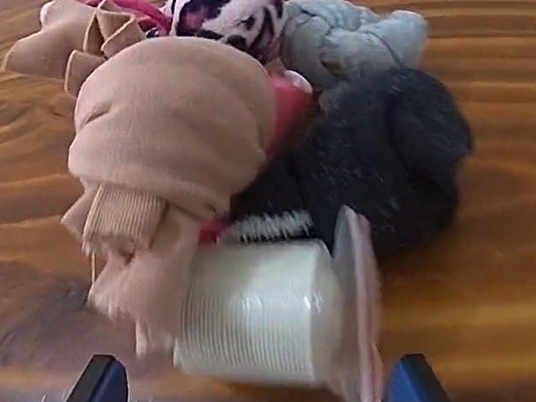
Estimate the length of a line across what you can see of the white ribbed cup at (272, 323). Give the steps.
Real size ≈ 5.0 cm
Endpoints: (179, 328), (379, 319)
Size in the image = √((379 - 179)² + (328 - 319)²) = 200 px
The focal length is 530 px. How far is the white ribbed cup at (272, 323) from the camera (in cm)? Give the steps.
Depth = focal length × real size / size in the image = 530 × 5.0 / 200 = 13.2 cm
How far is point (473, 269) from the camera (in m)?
0.158
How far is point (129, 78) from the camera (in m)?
0.123
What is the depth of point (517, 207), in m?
0.164
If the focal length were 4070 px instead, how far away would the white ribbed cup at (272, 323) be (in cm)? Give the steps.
Depth = focal length × real size / size in the image = 4070 × 5.0 / 200 = 101.8 cm
